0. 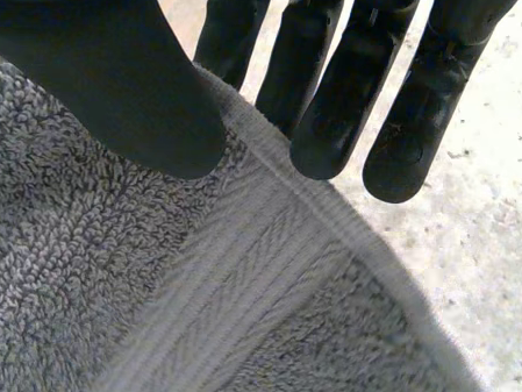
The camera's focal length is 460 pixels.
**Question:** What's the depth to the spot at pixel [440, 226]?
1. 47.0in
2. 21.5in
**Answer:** 2

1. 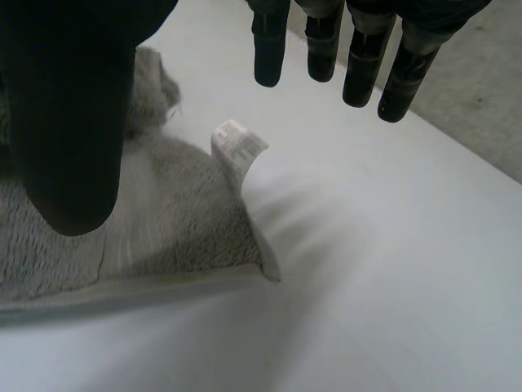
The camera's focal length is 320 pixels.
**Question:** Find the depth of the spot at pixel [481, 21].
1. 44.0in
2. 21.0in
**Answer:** 2

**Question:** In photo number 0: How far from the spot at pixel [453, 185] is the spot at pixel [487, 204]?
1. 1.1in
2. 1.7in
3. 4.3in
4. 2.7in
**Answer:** 2

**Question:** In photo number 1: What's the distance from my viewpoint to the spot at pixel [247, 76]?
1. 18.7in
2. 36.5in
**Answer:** 1

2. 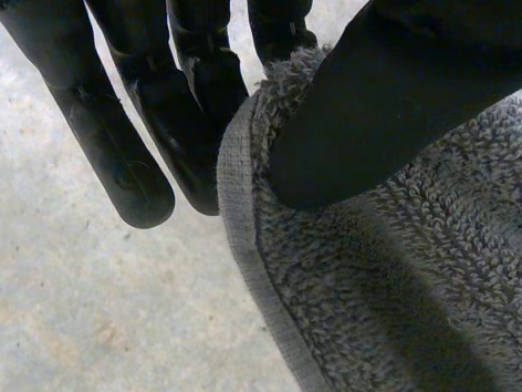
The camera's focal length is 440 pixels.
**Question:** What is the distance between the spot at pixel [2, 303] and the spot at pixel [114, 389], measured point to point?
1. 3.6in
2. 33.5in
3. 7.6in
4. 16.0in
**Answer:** 3

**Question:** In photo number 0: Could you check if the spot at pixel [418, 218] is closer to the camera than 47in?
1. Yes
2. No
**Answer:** 1

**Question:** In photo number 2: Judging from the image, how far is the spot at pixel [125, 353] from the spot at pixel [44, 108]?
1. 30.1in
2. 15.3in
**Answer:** 2

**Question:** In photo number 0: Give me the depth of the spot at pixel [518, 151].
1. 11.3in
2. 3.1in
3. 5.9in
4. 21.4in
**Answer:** 4

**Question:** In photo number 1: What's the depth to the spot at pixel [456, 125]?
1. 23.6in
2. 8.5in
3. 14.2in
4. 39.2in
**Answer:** 1

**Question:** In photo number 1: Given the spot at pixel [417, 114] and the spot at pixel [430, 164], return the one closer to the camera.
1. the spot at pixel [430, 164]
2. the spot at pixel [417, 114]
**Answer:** 1

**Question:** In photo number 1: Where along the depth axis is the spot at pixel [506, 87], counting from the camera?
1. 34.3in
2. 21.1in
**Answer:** 2

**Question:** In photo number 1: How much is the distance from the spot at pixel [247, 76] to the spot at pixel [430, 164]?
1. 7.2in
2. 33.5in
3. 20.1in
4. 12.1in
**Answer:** 4

